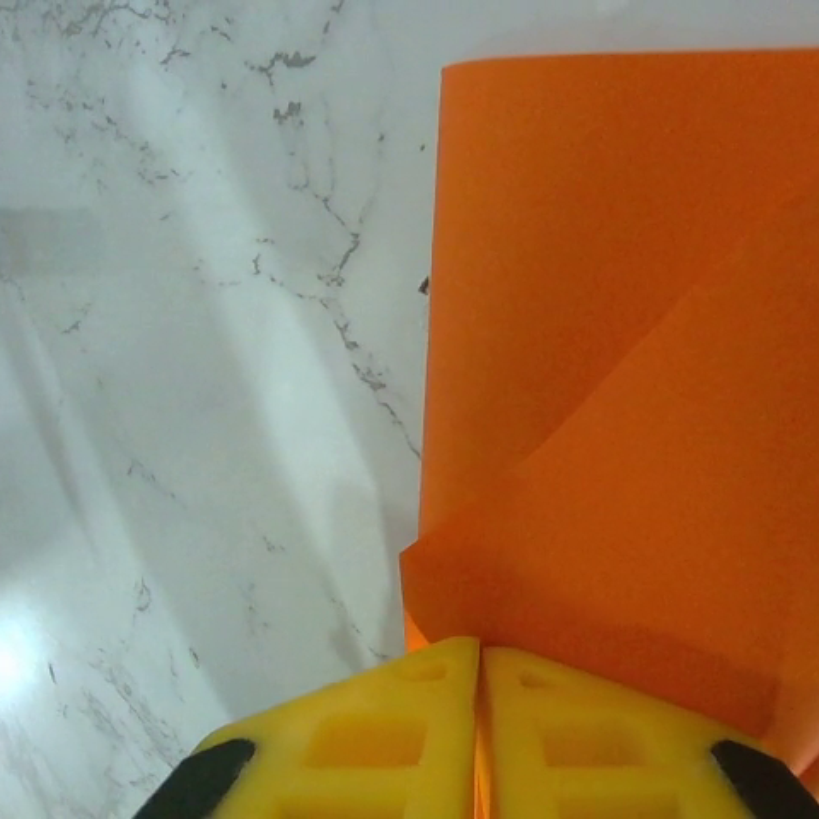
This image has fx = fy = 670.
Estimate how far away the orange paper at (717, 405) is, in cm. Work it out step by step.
Real size ~ 6.3 cm
Opposite edges: (717, 53), (717, 717)
Size in pixels = 717 - 53 = 664 px
Depth = focal length * real size / size in pixels = 670 * 6.3 / 664 = 6.4 cm
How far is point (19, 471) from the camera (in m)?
0.23
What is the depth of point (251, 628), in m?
0.14
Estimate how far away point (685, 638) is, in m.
0.07
